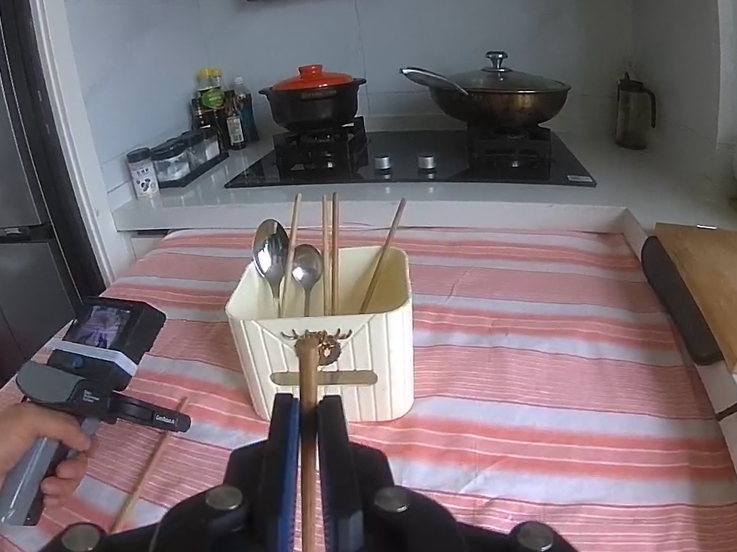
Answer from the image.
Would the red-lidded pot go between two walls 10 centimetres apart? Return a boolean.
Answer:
false
